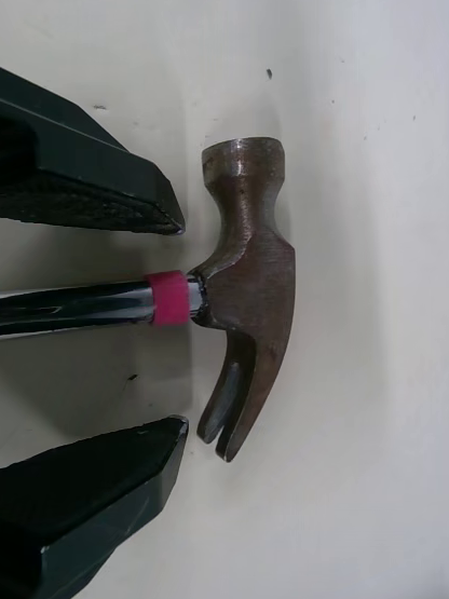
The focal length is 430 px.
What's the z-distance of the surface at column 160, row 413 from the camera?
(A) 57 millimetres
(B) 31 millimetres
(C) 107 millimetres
C
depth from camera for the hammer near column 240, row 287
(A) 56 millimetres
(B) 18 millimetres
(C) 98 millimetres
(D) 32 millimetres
C
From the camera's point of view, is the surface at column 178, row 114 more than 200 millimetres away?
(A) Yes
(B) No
B
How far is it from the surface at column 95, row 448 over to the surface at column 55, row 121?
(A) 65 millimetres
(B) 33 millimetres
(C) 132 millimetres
A
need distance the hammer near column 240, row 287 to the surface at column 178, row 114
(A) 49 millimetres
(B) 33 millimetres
A
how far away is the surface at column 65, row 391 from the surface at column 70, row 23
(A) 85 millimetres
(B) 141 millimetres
A
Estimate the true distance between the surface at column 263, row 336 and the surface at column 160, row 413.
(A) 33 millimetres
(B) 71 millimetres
A
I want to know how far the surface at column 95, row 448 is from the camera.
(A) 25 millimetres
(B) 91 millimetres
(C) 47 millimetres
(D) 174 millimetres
B
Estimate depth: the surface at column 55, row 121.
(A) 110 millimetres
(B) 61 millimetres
B
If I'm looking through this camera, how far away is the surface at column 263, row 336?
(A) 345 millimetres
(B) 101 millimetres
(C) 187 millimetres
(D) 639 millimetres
B
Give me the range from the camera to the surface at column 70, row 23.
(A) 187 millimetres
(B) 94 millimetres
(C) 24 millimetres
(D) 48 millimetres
B
